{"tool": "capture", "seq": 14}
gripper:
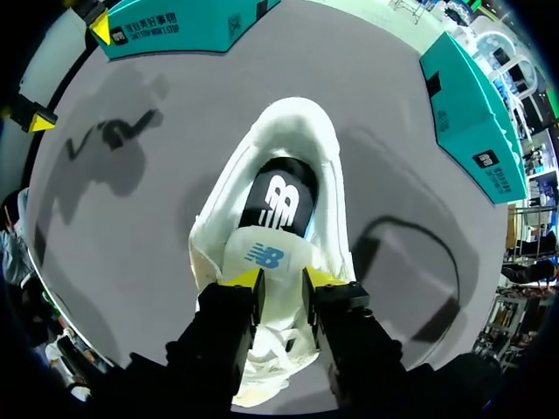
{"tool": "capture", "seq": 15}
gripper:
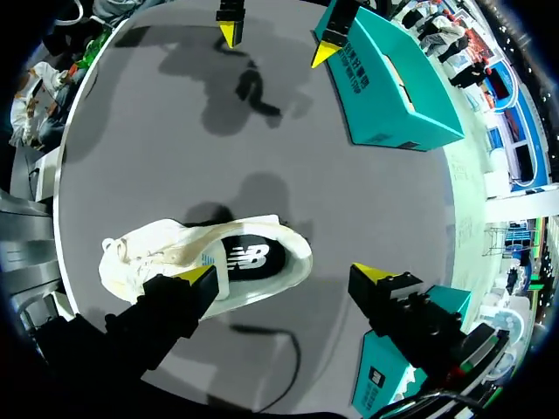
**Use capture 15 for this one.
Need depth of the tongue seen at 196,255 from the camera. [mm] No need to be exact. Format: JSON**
{"answer_mm": 145}

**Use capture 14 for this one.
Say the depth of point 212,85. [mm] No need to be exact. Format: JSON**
{"answer_mm": 209}

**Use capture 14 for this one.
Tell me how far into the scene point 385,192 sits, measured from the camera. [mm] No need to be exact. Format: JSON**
{"answer_mm": 215}

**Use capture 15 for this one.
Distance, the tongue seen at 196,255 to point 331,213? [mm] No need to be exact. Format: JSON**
{"answer_mm": 219}

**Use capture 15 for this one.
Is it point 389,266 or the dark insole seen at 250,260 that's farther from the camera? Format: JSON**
{"answer": "point 389,266"}

